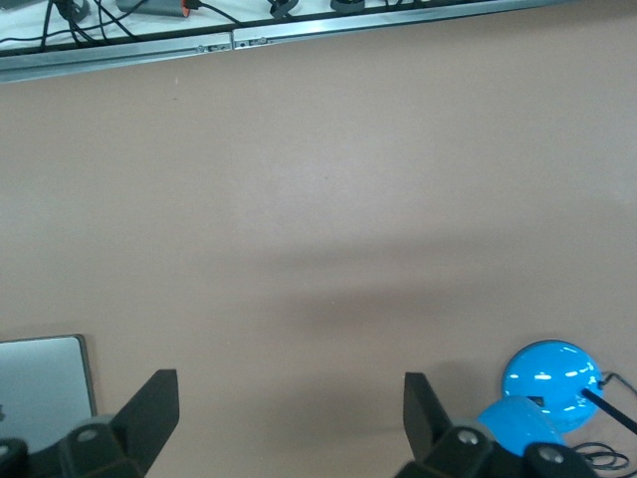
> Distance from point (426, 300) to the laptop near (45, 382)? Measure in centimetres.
Approximately 60.0 cm
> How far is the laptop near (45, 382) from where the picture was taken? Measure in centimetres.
Approximately 59.4 cm
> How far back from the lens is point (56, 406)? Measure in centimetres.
Approximately 59.7 cm
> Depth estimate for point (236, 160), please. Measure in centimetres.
Approximately 56.1 cm
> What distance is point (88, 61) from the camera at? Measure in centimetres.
Approximately 55.7 cm
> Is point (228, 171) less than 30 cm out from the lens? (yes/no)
No
